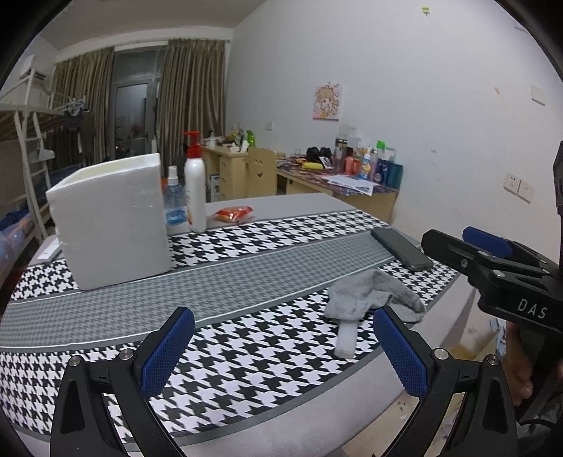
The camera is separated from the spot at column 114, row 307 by 21 cm.
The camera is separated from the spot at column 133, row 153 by 284 cm.
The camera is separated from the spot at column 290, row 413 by 15 cm.
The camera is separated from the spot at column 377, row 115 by 110 cm.
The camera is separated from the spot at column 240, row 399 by 15 cm.
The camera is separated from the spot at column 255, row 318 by 24 cm.
